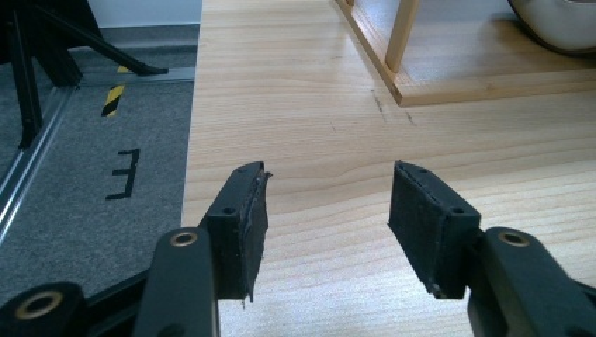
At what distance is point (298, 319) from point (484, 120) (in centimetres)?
21.3

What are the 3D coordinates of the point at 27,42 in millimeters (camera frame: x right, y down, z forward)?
(-938, -437, 1050)

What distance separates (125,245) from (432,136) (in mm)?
864

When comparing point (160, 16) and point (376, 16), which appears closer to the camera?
point (376, 16)

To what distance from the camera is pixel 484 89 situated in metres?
0.26

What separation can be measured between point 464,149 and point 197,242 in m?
0.22

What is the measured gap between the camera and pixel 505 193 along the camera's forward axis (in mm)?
200

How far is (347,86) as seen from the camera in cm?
27.0

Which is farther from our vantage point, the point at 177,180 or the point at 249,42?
the point at 177,180

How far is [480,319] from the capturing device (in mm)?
68

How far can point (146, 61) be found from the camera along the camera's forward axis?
53.51 inches

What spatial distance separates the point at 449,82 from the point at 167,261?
0.27 meters

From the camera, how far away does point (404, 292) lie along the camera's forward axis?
157mm

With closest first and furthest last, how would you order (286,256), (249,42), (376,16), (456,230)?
(456,230) → (286,256) → (249,42) → (376,16)

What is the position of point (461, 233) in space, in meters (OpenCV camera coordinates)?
(0.039, 0.016, 0.073)

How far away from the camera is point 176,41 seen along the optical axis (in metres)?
1.46

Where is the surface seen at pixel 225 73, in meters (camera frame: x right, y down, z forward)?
(-0.066, -0.086, 0.277)

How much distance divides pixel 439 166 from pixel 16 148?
1351mm

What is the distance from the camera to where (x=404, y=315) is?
150 millimetres

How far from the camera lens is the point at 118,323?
6.1 cm

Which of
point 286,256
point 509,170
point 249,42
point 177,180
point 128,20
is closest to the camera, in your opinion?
point 286,256

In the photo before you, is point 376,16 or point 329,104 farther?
point 376,16

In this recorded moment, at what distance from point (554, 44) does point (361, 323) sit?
0.34 meters
